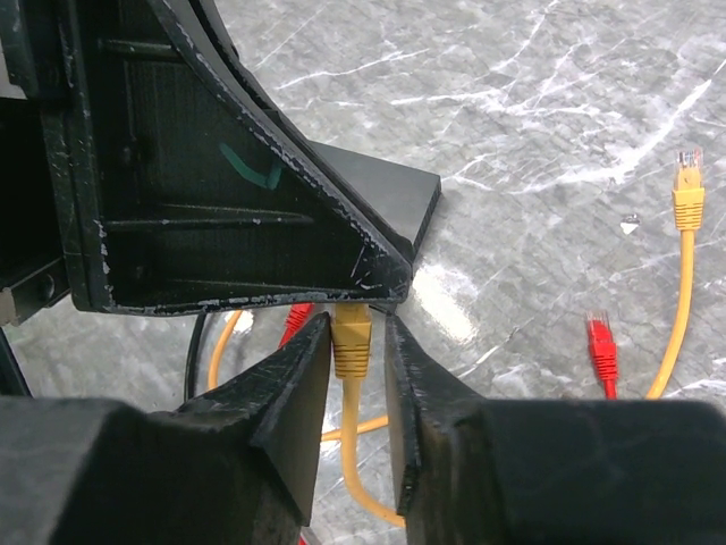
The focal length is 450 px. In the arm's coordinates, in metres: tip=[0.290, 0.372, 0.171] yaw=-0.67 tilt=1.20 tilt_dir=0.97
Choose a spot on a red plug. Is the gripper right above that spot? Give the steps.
Red plug: at (604, 349)
Where the gripper would land: (355, 325)
Gap right in the picture ≈ 0.117 m
Gap up in the picture ≈ 0.010 m, after correcting for the viewing angle (in raw pixels, the point is below the landing spot)
Picture right, in the arm's axes = (cos(yaw), sin(yaw)) = (cos(-0.67), sin(-0.67)) = (0.784, -0.621)
Picture up, in the arm's axes = (-sin(yaw), cos(yaw)) = (0.621, 0.784)
Move = gap right * picture right + gap up * picture up = 0.117 * (0.784, -0.621) + 0.010 * (0.621, 0.784) = (0.098, -0.065) m
New position = tip + move = (0.290, 0.372) + (0.098, -0.065) = (0.388, 0.307) m
Distance to move = sqrt(0.098^2 + (-0.065)^2) = 0.118 m
Lined up (within 0.02 m)? 0.118 >= 0.02, so no
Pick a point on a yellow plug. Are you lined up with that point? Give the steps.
Yellow plug: at (689, 193)
Where the gripper would land: (355, 325)
Gap right in the picture ≈ 0.158 m
Gap up in the picture ≈ 0.083 m
Picture right, in the arm's axes = (cos(yaw), sin(yaw)) = (cos(-0.67), sin(-0.67)) = (0.784, -0.621)
Picture up, in the arm's axes = (-sin(yaw), cos(yaw)) = (0.621, 0.784)
Move = gap right * picture right + gap up * picture up = 0.158 * (0.784, -0.621) + 0.083 * (0.621, 0.784) = (0.175, -0.033) m
New position = tip + move = (0.290, 0.372) + (0.175, -0.033) = (0.465, 0.339) m
Distance to move = sqrt(0.175^2 + (-0.033)^2) = 0.178 m
Lined up (within 0.02 m)? 0.178 >= 0.02, so no
